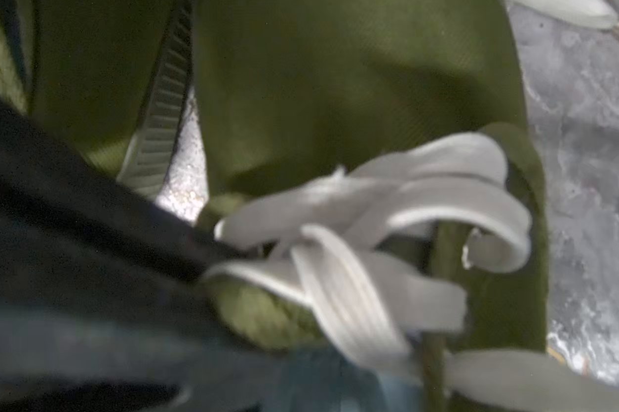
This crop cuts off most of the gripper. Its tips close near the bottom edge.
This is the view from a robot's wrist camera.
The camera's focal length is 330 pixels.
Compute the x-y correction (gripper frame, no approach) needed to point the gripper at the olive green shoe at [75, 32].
left: 3.2 in, up: 3.4 in
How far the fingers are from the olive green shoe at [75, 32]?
5.0 in
